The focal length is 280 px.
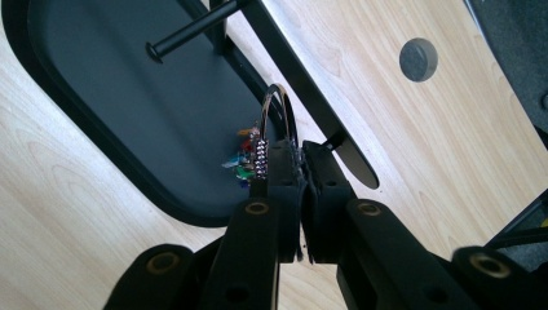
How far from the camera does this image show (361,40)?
1.035 feet

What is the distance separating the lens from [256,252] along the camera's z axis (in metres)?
0.059

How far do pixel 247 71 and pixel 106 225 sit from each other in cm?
21.4

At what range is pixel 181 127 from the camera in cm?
28.6

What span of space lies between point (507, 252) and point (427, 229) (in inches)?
49.04

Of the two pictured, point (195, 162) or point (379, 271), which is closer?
point (379, 271)

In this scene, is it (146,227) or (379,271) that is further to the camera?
(146,227)

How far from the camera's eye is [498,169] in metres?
0.365

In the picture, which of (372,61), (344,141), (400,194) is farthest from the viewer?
(400,194)

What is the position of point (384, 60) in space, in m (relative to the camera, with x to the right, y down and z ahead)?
(0.129, -0.111, 0.322)

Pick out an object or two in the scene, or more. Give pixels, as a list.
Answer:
- thin metal ring (277, 107)
- short beaded chain (260, 158)

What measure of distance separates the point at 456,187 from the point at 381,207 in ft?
1.144

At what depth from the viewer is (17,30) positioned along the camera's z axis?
251mm

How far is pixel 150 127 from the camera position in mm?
281

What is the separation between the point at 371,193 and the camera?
33.4 centimetres

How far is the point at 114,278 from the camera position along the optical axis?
292 mm

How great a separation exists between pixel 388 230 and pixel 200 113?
0.826ft

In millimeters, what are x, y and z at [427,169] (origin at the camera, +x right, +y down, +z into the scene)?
(191, 17, 345)
